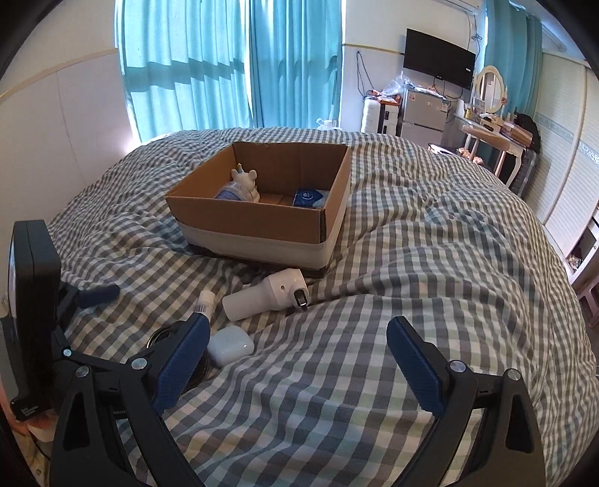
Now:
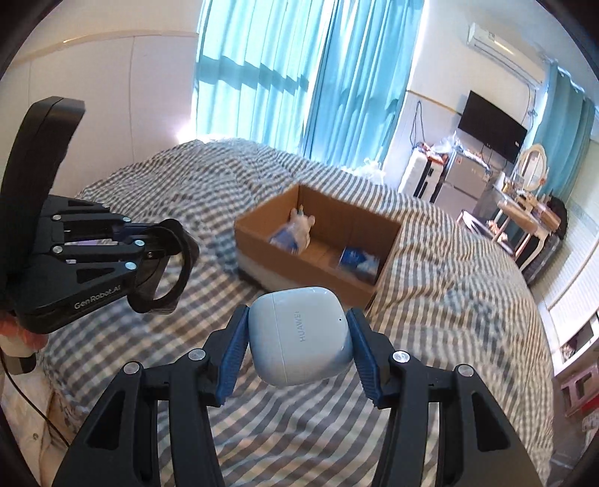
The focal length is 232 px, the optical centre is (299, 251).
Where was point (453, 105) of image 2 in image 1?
[394, 47]
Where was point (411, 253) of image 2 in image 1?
[375, 182]
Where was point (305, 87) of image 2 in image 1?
[241, 68]
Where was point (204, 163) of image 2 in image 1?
[145, 160]
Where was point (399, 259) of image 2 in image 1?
[362, 189]
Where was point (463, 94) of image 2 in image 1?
[400, 34]
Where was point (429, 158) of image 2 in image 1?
[382, 102]
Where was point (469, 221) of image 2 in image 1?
[437, 151]
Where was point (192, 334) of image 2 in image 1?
[143, 319]
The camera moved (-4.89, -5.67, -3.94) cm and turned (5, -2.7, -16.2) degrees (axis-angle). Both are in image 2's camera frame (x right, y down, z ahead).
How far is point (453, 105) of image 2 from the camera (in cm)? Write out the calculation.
Match in image 1: (394, 47)
Lens distortion: too large to triangulate
Depth by eye ≈ 148.7 cm
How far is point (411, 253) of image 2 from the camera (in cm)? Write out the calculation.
Match in image 1: (375, 182)
Lens distortion: too large to triangulate
Depth by eye ≈ 48.0 cm
